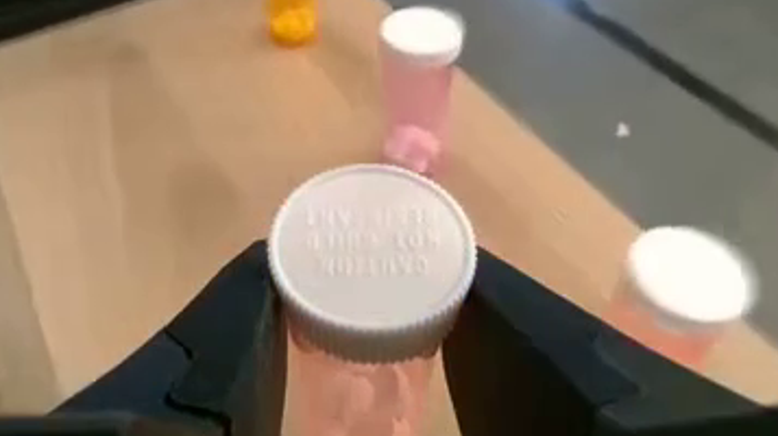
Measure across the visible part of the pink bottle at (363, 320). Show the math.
Physical size ≈ 2.0 cm
Opposite edges: (280, 292), (439, 346)
Size in pixels = √((439 − 280)² + (346 − 292)²) = 168 px
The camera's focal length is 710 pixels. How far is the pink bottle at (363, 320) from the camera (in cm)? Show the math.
Distance = focal length × physical size / size in pixels = 710 × 2.0 / 168 = 8.5 cm
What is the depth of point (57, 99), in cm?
30.9
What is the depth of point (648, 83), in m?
1.778
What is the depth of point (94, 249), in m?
0.249
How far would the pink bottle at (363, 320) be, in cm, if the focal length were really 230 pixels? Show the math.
Distance = focal length × physical size / size in pixels = 230 × 2.0 / 168 = 2.7 cm
